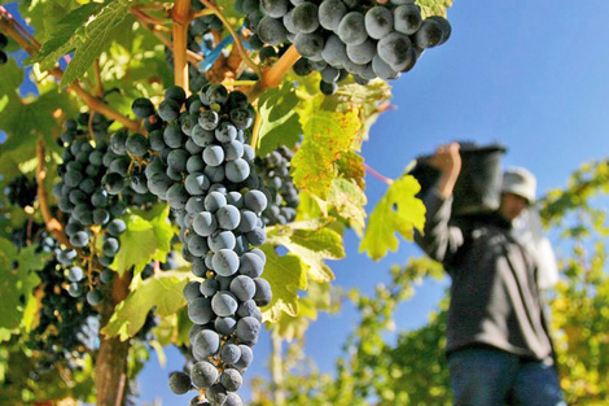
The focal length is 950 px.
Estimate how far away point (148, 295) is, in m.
2.231
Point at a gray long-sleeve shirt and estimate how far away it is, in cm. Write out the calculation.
Location: (486, 283)
Endpoints: (430, 190), (531, 357)
Apparent size = √((531 − 430)² + (357 − 190)²) = 195 px
Real size ≈ 71.2 cm
Distance = focal length × real size ÷ apparent size = 950 × 71.2 ÷ 195 = 346.9 cm
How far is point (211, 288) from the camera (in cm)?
174.9
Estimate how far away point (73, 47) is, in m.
1.893
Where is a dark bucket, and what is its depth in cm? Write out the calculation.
Location: (469, 178)
Endpoints: (411, 174), (500, 177)
Apparent size = √((500 − 411)² + (177 − 174)²) = 89 px
Real size ≈ 40.6 cm
Distance = focal length × real size ÷ apparent size = 950 × 40.6 ÷ 89 = 433.4 cm
